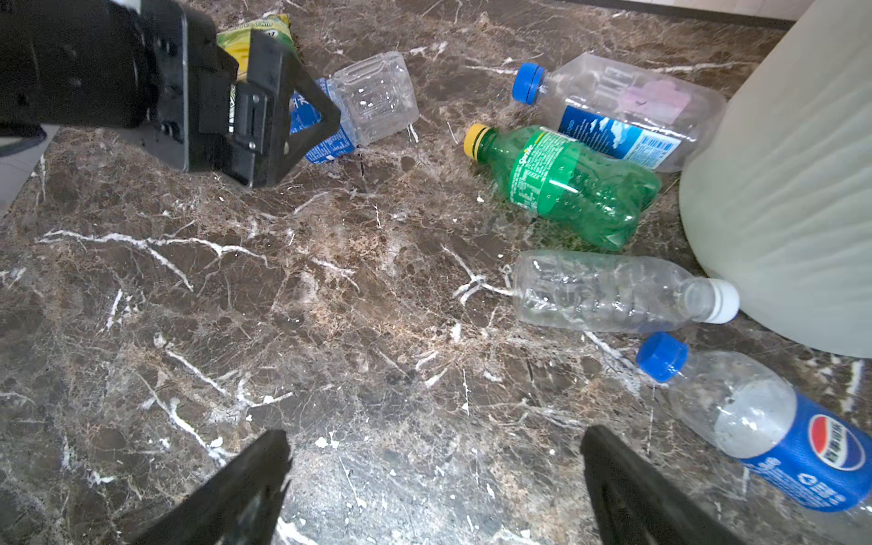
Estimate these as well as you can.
[request] remaining fingertip advance to the green bottle near (586, 190)?
[reply] 163 mm
[request] How deep is the blue-capped bottle near (643, 116) relative to the fingertips, in the gripper's pointing direction?
[reply] 205 mm
[request] How much does the wrist need to advance for the fingertips to be even with the white cap?
[reply] 122 mm
